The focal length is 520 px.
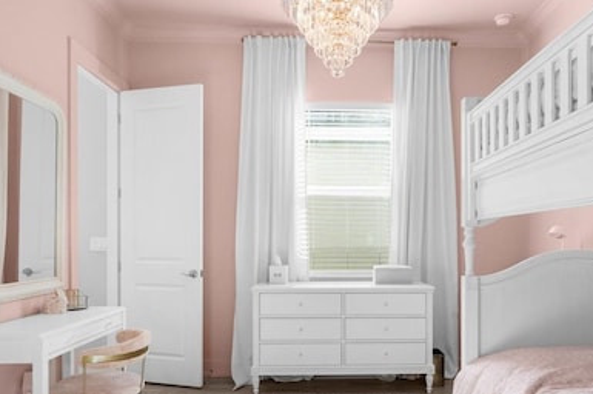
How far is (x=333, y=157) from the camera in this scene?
14.9 ft

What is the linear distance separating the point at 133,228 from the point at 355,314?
1.92m

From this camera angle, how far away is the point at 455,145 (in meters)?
4.44

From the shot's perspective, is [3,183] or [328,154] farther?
[328,154]

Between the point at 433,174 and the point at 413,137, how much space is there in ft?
1.17

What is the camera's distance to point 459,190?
4.37 metres

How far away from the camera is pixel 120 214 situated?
4322 millimetres

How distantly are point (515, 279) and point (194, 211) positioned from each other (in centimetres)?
259

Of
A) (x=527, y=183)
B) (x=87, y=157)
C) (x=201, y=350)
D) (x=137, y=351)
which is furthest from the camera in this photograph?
(x=87, y=157)

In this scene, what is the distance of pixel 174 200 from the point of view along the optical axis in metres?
4.25

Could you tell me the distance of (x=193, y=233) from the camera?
4180mm

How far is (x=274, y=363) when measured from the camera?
383cm

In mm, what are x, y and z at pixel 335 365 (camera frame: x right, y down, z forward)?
(295, 1277, 3812)

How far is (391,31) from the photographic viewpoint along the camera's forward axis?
4453mm

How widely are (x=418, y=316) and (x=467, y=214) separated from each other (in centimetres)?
140

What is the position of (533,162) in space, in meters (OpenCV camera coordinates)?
(0.93, -0.14, 1.99)

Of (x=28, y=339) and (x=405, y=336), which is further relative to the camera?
(x=405, y=336)

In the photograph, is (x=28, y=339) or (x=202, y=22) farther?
(x=202, y=22)

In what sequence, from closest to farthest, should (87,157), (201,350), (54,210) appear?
(54,210)
(201,350)
(87,157)

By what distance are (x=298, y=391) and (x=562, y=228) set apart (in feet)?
7.74

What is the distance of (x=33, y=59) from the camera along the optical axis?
124 inches

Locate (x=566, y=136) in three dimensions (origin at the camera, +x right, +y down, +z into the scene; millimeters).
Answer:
(905, -203, 1697)

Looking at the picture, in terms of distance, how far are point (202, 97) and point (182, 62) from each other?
51cm
